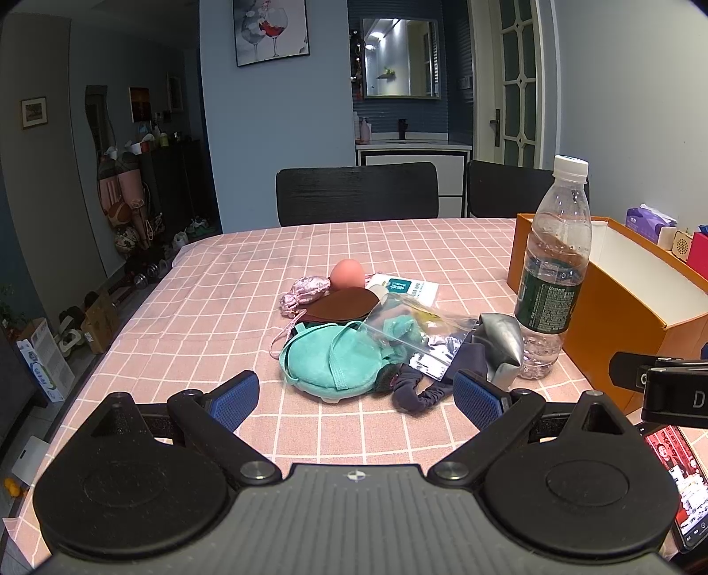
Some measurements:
pixel (x=244, y=193) distance from viewpoint: 201 centimeters
pixel (x=411, y=312) distance from lens: 36 centimeters
extra camera distance pixel (x=254, y=224) compared to pixel (x=244, y=126): 34 centimeters
further back: pixel (x=457, y=132) or pixel (x=473, y=354): Pixel (x=457, y=132)
pixel (x=428, y=85) depth value: 221 centimeters
pixel (x=244, y=126) to pixel (x=428, y=85) straight line: 148 centimeters
